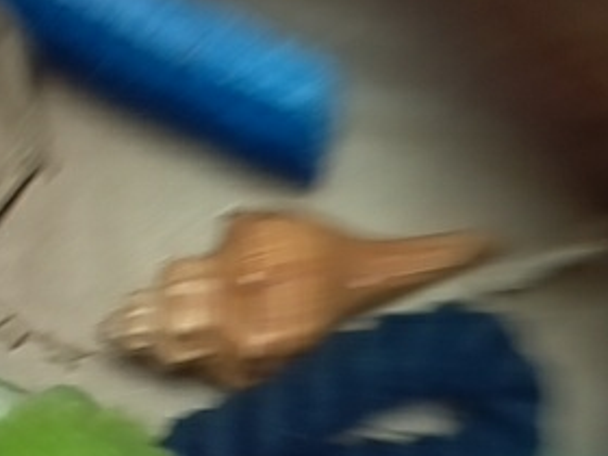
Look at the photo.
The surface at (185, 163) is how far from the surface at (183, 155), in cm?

0.2 centimeters

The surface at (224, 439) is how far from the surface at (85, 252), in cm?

5.7 centimeters

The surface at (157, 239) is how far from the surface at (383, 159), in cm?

5.7 centimeters

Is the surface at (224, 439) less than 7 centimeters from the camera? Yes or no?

no

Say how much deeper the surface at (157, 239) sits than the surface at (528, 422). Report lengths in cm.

2.2 centimeters

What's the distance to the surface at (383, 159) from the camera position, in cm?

17.6 centimeters

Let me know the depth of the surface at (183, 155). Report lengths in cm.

17.1 centimeters

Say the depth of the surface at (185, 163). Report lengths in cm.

17.0 centimeters

